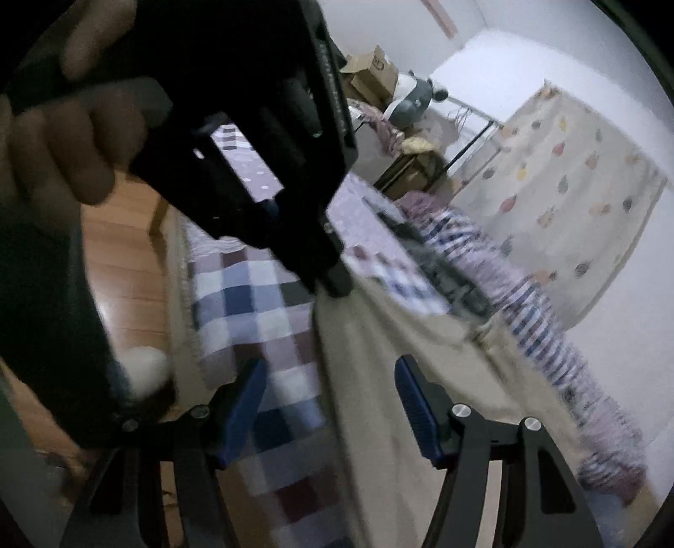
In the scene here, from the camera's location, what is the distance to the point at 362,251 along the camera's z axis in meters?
0.291

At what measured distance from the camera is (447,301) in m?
0.481

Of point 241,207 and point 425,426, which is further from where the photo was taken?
point 241,207

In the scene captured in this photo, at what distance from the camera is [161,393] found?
0.396 meters

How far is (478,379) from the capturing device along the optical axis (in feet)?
0.811

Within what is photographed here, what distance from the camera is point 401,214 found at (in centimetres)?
96.9

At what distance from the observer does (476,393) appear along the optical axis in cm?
21.8

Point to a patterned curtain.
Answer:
[568,197]

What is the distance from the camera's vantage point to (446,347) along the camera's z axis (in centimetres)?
25.0

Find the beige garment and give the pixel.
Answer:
(383,393)

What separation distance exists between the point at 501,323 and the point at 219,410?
2.129 feet

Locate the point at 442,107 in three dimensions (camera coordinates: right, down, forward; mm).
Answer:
(799, -1336, 1408)

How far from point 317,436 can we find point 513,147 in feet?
6.175

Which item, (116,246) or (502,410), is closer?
(502,410)

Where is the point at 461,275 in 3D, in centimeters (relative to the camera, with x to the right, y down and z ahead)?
(29.6, -3.7, 54.7)

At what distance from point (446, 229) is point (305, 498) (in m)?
1.031

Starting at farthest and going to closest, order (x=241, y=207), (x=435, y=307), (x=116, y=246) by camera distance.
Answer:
1. (x=116, y=246)
2. (x=435, y=307)
3. (x=241, y=207)

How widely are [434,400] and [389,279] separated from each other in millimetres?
215

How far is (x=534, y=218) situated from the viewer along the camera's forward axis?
3.647 feet
